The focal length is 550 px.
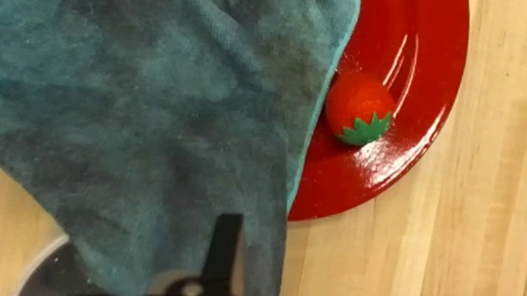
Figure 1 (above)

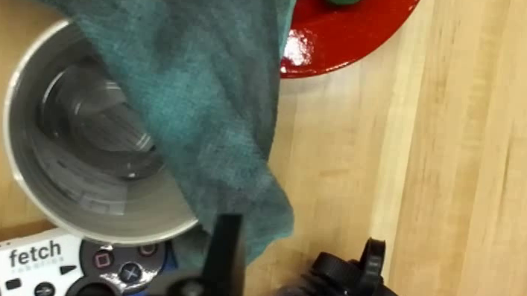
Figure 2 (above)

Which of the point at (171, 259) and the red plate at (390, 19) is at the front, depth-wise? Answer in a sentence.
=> It's the point at (171, 259).
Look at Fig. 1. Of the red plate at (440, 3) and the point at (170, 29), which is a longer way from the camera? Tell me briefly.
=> Farther: the red plate at (440, 3)
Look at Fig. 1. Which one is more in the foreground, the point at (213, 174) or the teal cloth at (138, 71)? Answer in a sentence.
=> The nearer one is the point at (213, 174).
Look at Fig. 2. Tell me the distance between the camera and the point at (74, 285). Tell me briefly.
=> Looks like 298 millimeters.
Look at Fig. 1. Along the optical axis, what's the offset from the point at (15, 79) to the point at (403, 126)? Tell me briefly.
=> 93 millimeters farther.
